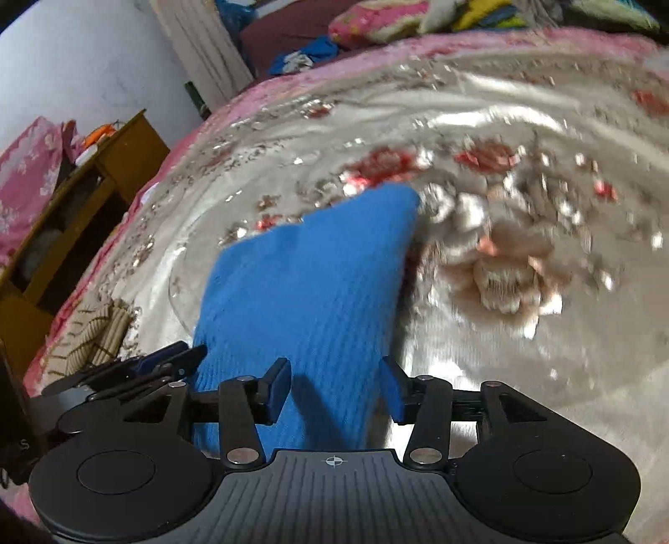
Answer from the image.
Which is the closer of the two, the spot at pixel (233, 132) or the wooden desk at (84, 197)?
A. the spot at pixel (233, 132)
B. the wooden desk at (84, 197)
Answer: A.
